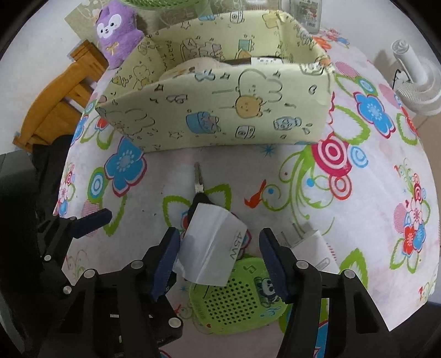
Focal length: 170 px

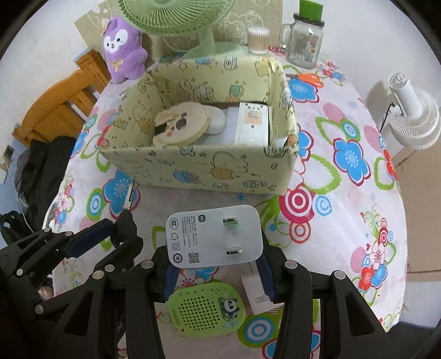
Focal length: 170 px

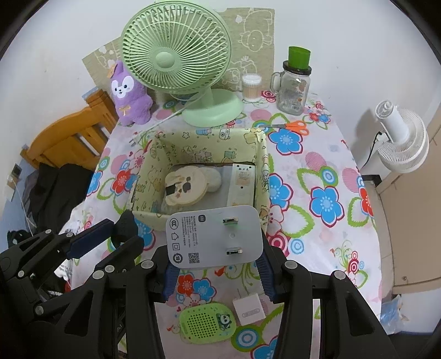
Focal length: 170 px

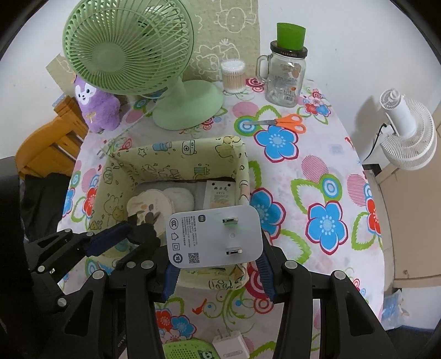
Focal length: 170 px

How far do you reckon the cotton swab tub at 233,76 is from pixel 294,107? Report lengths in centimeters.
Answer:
about 15.6cm
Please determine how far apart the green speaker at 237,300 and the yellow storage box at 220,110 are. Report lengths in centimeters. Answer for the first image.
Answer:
about 16.3cm
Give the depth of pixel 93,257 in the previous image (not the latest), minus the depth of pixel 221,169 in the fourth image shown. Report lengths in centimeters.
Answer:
6.0cm
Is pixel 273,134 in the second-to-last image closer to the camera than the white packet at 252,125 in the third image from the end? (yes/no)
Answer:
no
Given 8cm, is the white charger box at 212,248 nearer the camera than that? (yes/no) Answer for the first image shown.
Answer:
no
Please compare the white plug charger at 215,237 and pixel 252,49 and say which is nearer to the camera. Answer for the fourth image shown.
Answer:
the white plug charger at 215,237
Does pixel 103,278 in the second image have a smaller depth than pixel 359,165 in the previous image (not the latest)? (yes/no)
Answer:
yes
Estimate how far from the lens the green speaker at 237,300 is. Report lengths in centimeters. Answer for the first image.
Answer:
about 13.1cm
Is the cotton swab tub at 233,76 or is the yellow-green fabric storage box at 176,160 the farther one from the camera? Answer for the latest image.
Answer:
the cotton swab tub
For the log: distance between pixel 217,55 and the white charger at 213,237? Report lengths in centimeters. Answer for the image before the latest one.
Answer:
about 28.9cm
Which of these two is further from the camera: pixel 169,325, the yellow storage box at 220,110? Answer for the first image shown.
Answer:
the yellow storage box at 220,110
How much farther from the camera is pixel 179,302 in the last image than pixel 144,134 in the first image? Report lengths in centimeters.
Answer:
5.5cm
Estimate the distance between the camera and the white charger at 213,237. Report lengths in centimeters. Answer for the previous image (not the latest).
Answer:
about 8.0cm
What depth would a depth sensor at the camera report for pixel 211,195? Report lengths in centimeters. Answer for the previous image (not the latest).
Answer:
about 32.0cm
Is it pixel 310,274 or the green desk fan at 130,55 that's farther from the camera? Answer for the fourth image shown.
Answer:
the green desk fan at 130,55
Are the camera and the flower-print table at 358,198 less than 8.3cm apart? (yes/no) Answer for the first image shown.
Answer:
no
